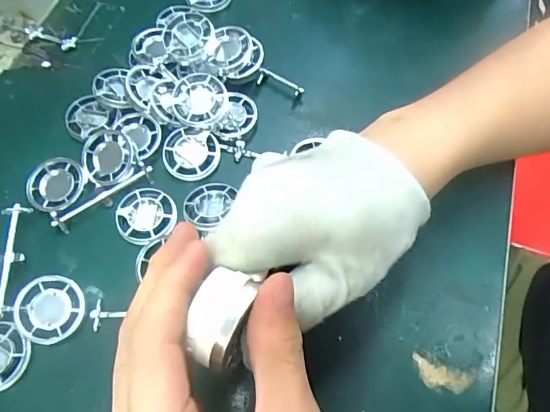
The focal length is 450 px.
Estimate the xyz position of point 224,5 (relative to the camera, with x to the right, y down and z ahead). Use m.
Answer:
(-0.044, -0.172, 0.389)

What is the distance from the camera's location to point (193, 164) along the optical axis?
309 mm

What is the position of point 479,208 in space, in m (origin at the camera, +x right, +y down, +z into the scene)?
(0.140, 0.002, 0.309)

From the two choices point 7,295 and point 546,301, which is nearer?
point 7,295

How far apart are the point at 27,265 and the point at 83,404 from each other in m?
0.092

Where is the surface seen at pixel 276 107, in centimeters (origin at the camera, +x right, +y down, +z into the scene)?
(0.1, -7.6, 34.7)

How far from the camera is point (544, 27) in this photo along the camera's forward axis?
30.8 centimetres

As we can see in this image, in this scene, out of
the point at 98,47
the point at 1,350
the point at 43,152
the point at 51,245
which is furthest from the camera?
the point at 98,47

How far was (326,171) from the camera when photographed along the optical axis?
211 mm

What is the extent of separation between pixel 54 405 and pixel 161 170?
15.7cm

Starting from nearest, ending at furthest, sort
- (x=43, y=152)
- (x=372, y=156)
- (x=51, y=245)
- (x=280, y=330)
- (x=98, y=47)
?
(x=280, y=330), (x=372, y=156), (x=51, y=245), (x=43, y=152), (x=98, y=47)

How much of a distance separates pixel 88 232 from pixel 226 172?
100 mm

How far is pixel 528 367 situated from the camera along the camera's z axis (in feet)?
1.278

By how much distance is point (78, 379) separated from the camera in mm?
257

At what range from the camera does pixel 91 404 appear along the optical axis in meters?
0.253

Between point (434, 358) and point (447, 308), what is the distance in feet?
0.106

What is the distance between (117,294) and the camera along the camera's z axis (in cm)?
28.2

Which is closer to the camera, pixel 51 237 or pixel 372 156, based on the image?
pixel 372 156

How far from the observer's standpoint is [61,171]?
304mm

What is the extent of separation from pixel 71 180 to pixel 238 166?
113mm

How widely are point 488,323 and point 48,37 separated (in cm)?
39.3

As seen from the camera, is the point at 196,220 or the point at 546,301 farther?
the point at 546,301

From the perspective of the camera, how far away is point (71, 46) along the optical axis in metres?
0.364
